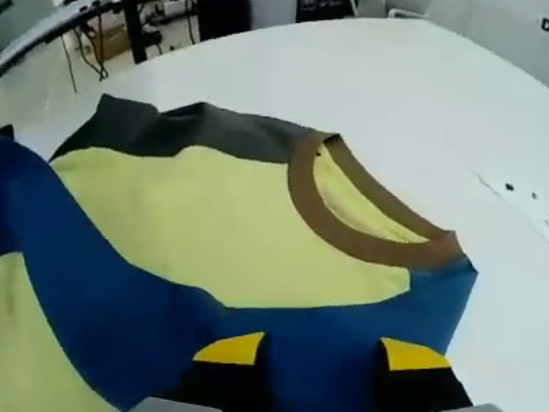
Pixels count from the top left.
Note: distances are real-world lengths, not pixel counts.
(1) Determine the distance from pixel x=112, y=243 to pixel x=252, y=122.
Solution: About 15.2 centimeters.
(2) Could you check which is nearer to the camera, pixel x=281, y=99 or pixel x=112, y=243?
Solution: Pixel x=112, y=243.
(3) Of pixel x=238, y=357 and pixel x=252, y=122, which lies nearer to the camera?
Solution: Pixel x=238, y=357.
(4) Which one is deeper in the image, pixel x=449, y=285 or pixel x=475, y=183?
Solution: Pixel x=475, y=183.
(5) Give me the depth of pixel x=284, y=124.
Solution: About 24.3 centimeters.
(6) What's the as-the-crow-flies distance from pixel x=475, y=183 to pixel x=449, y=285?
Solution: About 11.5 centimeters.
